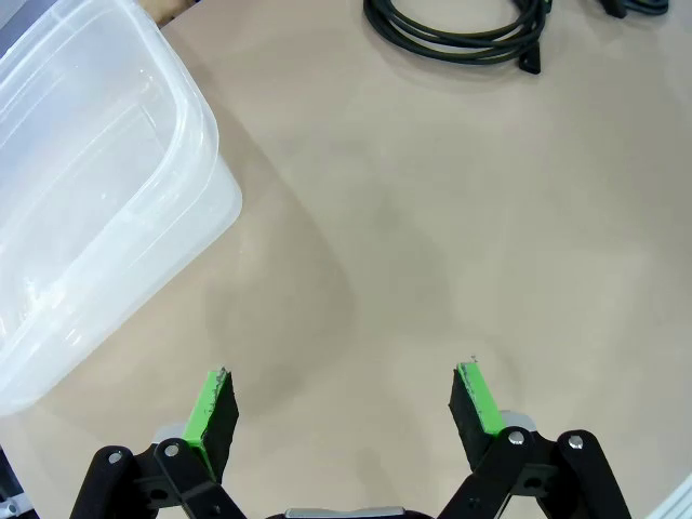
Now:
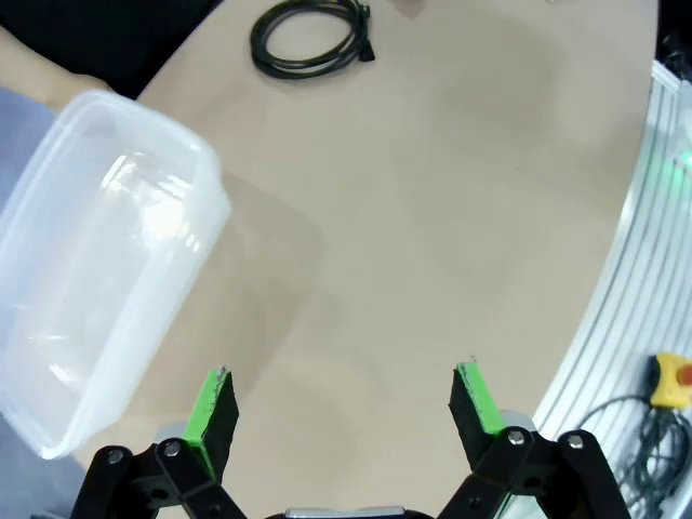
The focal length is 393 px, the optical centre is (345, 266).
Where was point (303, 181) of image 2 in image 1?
[364, 215]
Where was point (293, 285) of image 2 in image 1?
[285, 365]
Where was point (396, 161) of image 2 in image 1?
[513, 245]
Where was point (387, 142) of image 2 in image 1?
[513, 208]
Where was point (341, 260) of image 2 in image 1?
[368, 361]
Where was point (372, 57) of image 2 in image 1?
[536, 70]
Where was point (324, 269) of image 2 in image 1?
[339, 364]
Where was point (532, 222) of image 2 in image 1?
[641, 407]
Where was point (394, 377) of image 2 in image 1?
out of view
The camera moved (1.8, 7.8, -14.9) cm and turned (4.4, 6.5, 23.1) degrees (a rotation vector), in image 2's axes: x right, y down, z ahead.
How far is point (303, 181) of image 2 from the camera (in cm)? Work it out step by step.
Same point in image 1: (364, 215)
Lens distortion: small
Corrected for the turn = (364, 215) rotated by (-4.4, -6.5, -23.1) degrees = (305, 250)
Disparity in y = 250 − 181 = 69 px
Pixels from centre = 250 − 266 = -16 px
Depth = (focal length × move down − pixels from centre × move ahead) ÷ disparity = (393 × 7.8 − (-16) × (-14.9)) ÷ 69 = (3065.4 − 238.4) ÷ 69 = 2827 ÷ 69 = 41.0 cm
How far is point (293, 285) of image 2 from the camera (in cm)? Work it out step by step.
Same point in image 1: (285, 365)
Lens distortion: small
Corrected for the turn = (285, 365) rotated by (-4.4, -6.5, -23.1) degrees = (290, 425)
Disparity in y = 425 − 285 = 140 px
Pixels from centre = 425 − 266 = 159 px
Depth = (focal length × move down − pixels from centre × move ahead) ÷ disparity = (393 × 7.8 − 159 × (-14.9)) ÷ 140 = (3065.4 − (-2369.1)) ÷ 140 = 5434.5 ÷ 140 = 38.8 cm
